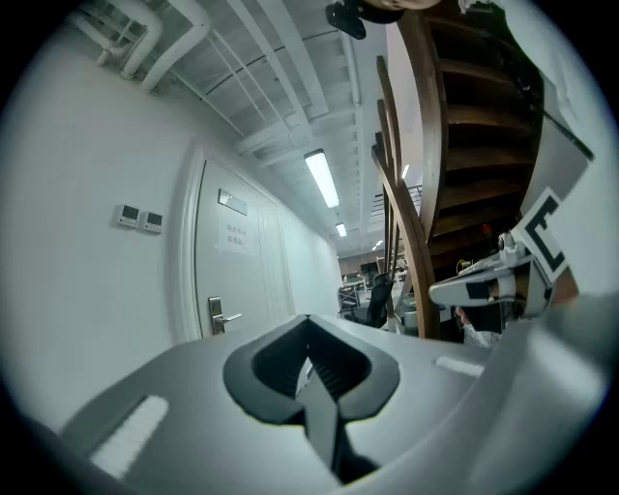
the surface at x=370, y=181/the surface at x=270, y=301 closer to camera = The surface at x=270, y=301
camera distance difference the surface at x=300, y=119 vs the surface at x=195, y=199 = 196mm
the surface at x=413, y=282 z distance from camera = 1052mm
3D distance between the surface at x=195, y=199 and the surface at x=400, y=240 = 2490mm
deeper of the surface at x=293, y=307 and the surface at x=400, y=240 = The surface at x=400, y=240
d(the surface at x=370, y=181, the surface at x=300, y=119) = 1361mm
